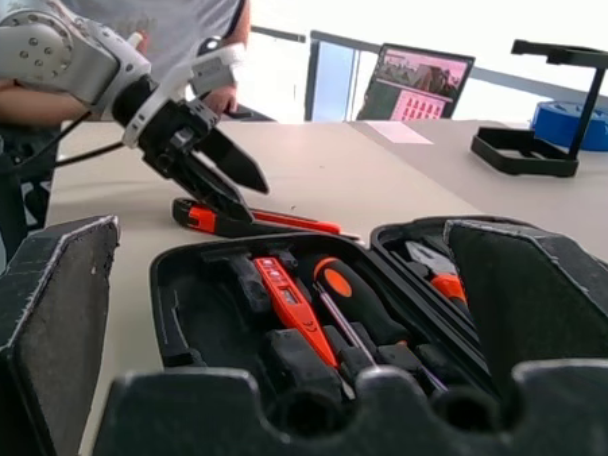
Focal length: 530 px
**Along the viewing direction, how far away is the spot at 45,435 in centimetres? Number only.**
6.1

**What's farther from the viewpoint: the case seen at 268,302 or the spot at 89,300?**
case seen at 268,302

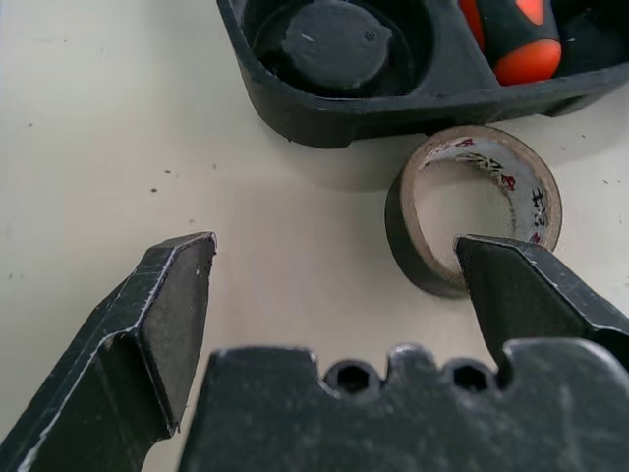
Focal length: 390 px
**Along the viewing direction, how far away is the small dark tape roll seen at 479,207 in centimetres? Number only.**
12.8

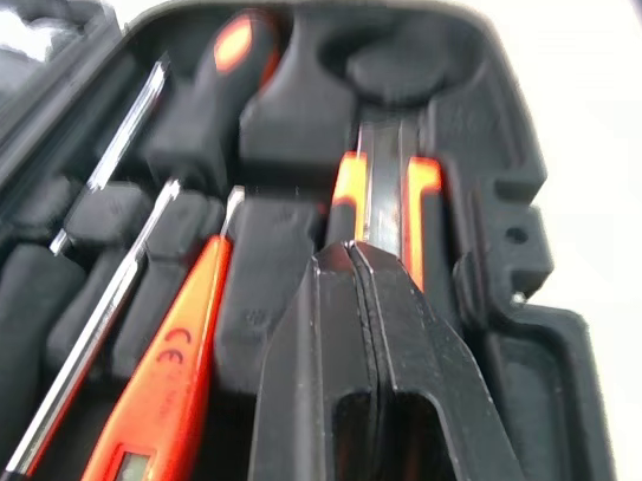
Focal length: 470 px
**Along the viewing direction, how far away is the utility knife seen at 386,192 in centimetres? Number only.**
12.4

